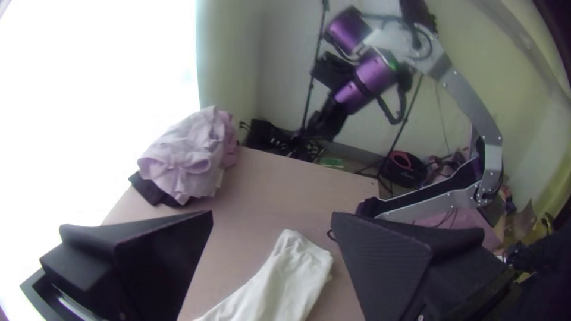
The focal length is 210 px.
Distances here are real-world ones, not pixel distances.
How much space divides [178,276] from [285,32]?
1.802 m

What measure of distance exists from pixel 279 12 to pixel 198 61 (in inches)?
38.08

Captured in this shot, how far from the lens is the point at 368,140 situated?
74.29 inches

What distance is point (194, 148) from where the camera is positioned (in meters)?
0.513

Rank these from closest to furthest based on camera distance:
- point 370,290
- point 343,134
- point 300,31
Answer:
point 370,290
point 300,31
point 343,134

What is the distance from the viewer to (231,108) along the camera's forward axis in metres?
1.455

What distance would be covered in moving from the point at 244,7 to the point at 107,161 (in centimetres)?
122.9

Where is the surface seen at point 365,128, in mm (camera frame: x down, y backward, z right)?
(-347, -1816, 912)

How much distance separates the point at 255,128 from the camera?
2.014 meters

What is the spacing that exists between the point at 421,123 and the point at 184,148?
1.955 metres

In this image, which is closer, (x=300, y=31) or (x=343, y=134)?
(x=300, y=31)

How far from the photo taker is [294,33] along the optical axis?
1.443 metres

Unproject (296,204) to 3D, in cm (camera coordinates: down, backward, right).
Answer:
(10.9, -54.4, 6.9)

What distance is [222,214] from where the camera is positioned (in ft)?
1.647

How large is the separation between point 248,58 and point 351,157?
4.648 ft

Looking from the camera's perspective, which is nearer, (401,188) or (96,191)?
(96,191)

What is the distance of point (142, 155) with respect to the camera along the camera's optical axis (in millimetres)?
457

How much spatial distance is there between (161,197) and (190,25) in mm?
757

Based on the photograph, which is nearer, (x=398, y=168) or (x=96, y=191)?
(x=96, y=191)

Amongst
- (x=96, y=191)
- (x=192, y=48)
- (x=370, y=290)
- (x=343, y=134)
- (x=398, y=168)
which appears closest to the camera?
(x=370, y=290)

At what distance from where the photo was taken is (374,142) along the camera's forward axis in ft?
6.141

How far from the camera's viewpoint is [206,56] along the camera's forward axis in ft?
3.068

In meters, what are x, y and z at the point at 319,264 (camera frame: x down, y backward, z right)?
(0.209, -0.387, 0.101)
